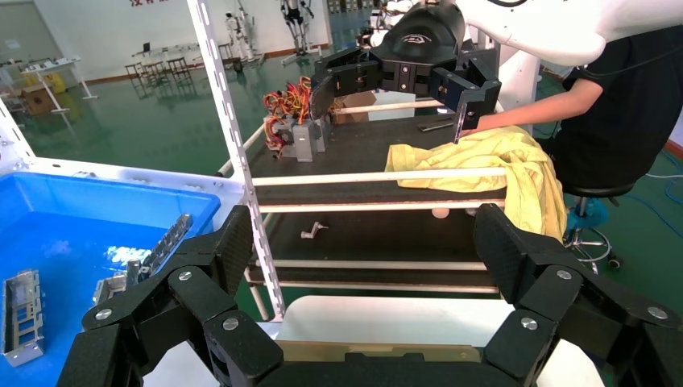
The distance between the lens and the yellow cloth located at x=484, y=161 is 1184 millimeters.
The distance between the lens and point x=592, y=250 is 2156 millimeters.
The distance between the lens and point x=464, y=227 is 1587 millimeters.
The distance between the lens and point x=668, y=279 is 1999 millimeters.
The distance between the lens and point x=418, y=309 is 763 millimeters.
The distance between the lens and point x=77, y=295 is 444 millimeters.
